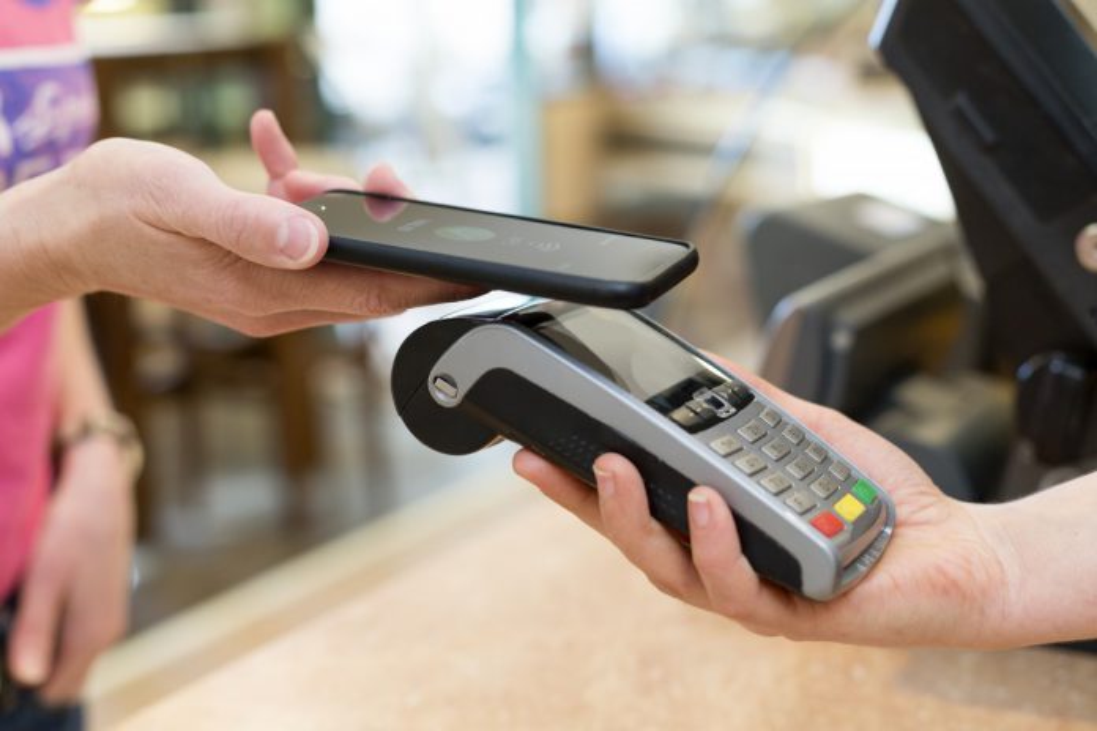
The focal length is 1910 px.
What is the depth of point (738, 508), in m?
0.63
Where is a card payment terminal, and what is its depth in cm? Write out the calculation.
Location: (643, 423)
Edge pixels: (416, 333), (889, 531)
Span in the image = √((889 - 416)² + (531 - 333)²) = 513 px
True span ≈ 17.4 cm
Distance from the camera = focal length × true span / span in the image = 1910 × 17.4 / 513 = 64.8 cm
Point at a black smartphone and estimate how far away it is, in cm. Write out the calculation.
Location: (500, 251)
Edge pixels: (301, 204), (689, 273)
Span in the image = √((689 - 301)² + (273 - 204)²) = 394 px
True span ≈ 13.2 cm
Distance from the camera = focal length × true span / span in the image = 1910 × 13.2 / 394 = 64.0 cm
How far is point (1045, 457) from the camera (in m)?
0.85
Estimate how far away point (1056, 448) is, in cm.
83.7
